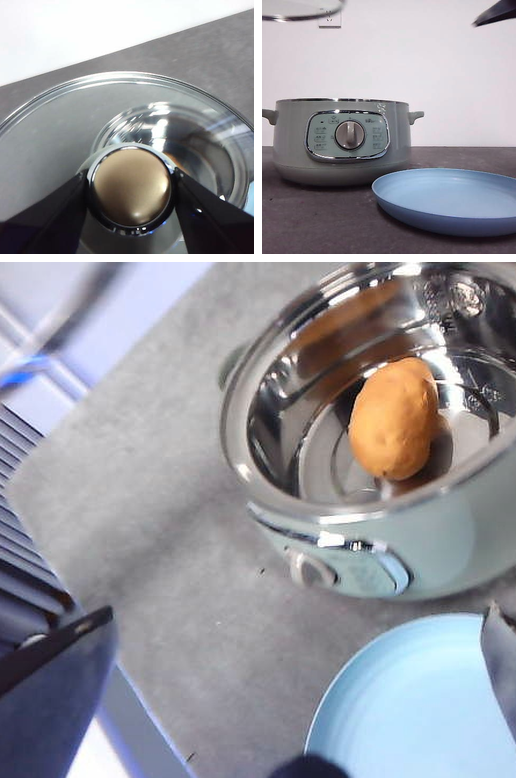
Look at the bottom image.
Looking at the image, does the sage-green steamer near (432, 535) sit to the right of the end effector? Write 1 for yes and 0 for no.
1
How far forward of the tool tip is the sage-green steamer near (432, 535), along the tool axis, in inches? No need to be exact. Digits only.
6
